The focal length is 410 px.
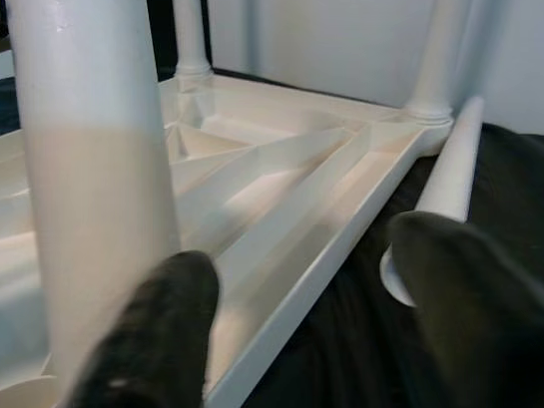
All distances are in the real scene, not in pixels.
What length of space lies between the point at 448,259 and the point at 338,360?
152 mm

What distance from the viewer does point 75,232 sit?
95mm

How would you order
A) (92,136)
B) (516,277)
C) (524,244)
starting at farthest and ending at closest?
1. (524,244)
2. (92,136)
3. (516,277)

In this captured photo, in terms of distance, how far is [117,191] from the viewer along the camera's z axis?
0.323 ft

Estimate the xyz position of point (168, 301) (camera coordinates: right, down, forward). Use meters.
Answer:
(-0.018, 0.017, 0.070)

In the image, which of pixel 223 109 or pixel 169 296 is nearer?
pixel 169 296

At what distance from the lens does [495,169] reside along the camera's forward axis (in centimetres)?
39.9

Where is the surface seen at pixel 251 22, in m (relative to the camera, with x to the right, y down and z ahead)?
(-0.035, -0.305, 0.675)

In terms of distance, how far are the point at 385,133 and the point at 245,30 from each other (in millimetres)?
386

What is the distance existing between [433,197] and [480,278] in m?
0.210

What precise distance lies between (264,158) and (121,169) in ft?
0.905

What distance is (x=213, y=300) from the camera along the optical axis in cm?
8.5

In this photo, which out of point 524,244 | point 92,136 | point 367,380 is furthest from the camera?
point 524,244

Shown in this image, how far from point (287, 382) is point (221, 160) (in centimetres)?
21.9

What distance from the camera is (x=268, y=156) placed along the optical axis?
1.226 ft

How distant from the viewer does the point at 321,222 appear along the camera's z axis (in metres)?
0.293

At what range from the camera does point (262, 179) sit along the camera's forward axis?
1.182ft

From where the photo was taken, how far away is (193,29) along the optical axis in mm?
481

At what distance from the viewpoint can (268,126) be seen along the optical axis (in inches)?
19.16

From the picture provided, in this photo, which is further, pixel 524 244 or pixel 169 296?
pixel 524 244

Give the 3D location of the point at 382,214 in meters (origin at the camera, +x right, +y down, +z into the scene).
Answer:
(0.086, 0.008, 0.318)

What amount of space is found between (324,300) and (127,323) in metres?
0.194

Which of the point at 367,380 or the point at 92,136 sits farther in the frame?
the point at 367,380
